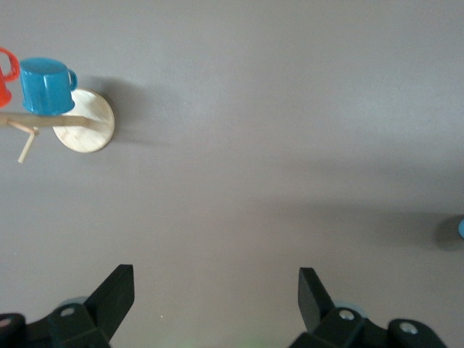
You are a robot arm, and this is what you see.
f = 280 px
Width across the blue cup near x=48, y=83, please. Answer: Best guess: 8.8 centimeters.
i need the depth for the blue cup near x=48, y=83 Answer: Approximately 42.7 centimeters.
